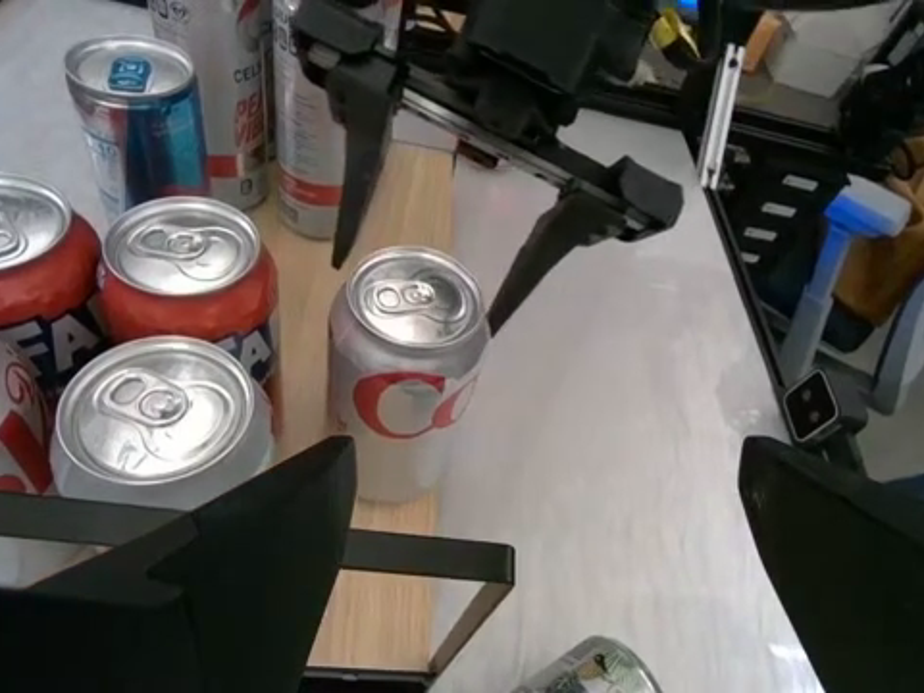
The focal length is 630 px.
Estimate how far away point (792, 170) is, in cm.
78.0
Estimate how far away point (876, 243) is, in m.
1.021
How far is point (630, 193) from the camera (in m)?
0.265
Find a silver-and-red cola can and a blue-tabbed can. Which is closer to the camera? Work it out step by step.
Silver-and-red cola can: pixel (407, 328), depth ≈ 23.1 cm
Blue-tabbed can: pixel (131, 85), depth ≈ 26.6 cm
Comparison: 23.1 < 26.6
Closer: silver-and-red cola can
